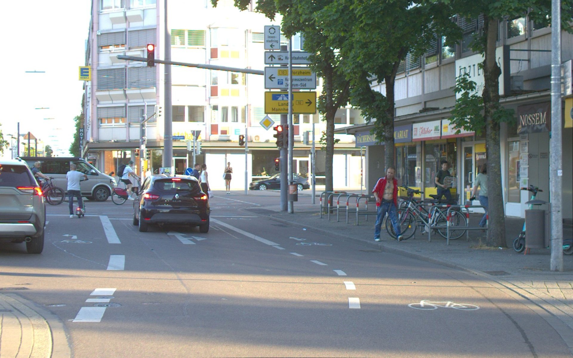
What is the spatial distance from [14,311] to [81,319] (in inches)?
36.1

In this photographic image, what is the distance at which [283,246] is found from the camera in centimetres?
2123

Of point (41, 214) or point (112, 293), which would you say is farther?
point (41, 214)

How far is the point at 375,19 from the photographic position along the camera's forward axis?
58.3 ft

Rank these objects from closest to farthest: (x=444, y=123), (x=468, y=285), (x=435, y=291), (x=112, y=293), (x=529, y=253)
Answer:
(x=112, y=293)
(x=435, y=291)
(x=468, y=285)
(x=529, y=253)
(x=444, y=123)

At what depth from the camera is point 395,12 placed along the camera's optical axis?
17.8m

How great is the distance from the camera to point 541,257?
18.3 meters

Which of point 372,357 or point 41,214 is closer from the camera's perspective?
point 372,357

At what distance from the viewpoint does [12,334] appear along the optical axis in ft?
28.6

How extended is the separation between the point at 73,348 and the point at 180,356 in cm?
90

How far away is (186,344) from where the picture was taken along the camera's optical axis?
28.0 feet

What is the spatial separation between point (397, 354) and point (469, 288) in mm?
5185

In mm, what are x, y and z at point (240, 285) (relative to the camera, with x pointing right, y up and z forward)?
(-574, -1418, 13208)

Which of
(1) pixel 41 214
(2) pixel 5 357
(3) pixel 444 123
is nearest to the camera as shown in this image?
(2) pixel 5 357

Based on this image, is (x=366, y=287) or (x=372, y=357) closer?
(x=372, y=357)

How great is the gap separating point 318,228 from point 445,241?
6.19 m

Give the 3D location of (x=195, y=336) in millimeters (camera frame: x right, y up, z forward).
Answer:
(-771, -1392, 8892)

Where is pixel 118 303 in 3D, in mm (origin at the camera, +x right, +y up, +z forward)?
(-1809, -1387, 11132)

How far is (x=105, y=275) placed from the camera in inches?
571

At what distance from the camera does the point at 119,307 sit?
421 inches

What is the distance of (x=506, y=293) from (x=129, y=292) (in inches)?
183

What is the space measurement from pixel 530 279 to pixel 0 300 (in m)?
7.36

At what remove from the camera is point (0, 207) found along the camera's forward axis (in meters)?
16.9
